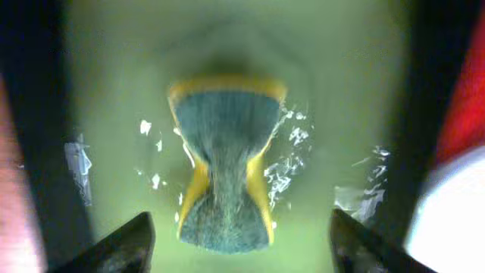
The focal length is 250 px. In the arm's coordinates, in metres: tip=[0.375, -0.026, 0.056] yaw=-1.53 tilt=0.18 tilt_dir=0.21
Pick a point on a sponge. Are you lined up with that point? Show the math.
Sponge: pixel (226, 174)
Spot straight below the gripper: (243, 185)
Error right in the picture ≈ -0.009 m
Error up in the picture ≈ 0.005 m
Picture right, in the arm's axes = (cos(yaw), sin(yaw)) = (cos(-1.53), sin(-1.53)) = (0.041, -0.999)
Picture up, in the arm's axes = (-sin(yaw), cos(yaw)) = (0.999, 0.041)
Move = error right × picture right + error up × picture up = -0.009 × (0.041, -0.999) + 0.005 × (0.999, 0.041) = (0.005, 0.009) m
Target = tip + move = (0.375, -0.026) + (0.005, 0.009) = (0.380, -0.017) m
Distance to move = √(0.005² + 0.009²) = 0.010 m
Lined up (within 0.02 m)? 0.010 < 0.02, so yes
